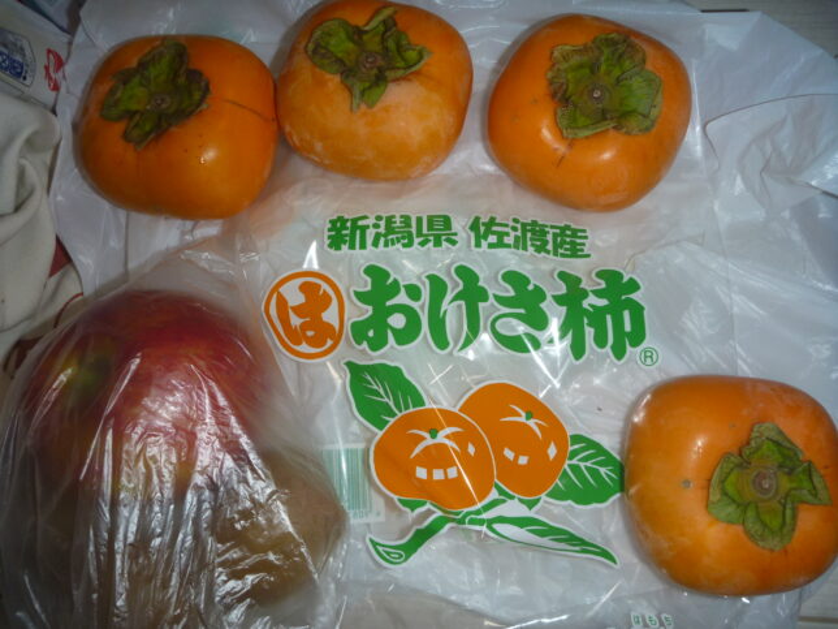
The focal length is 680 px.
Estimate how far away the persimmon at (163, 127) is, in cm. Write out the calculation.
Endpoints: (75, 127), (278, 127)
Actual size ≈ 8.2 cm
Size in pixels = 278 - 75 = 203 px
Distance from the camera = focal length · actual size / size in pixels = 680 · 8.2 / 203 = 27.5 cm
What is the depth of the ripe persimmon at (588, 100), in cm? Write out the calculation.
Endpoints: (486, 109), (692, 109)
Actual size ≈ 8.3 cm
Size in pixels = 692 - 486 = 206 px
Distance from the camera = focal length · actual size / size in pixels = 680 · 8.3 / 206 = 27.4 cm
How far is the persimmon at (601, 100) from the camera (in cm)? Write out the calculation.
Endpoints: (486, 109), (692, 109)
Actual size ≈ 8.3 cm
Size in pixels = 692 - 486 = 206 px
Distance from the camera = focal length · actual size / size in pixels = 680 · 8.3 / 206 = 27.4 cm
